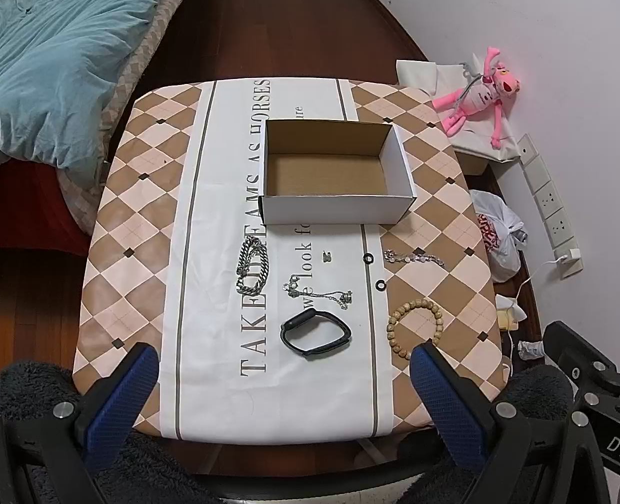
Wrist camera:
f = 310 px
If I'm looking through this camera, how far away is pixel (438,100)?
Approx. 85 cm.
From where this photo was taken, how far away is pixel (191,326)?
Approx. 33 cm.
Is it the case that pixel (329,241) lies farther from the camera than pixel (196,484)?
Yes.
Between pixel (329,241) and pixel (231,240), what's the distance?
Approx. 12 cm.
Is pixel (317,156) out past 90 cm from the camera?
No.
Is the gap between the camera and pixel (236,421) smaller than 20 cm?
No.
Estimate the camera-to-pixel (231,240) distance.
Approx. 37 cm.
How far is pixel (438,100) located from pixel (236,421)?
Approx. 101 cm.
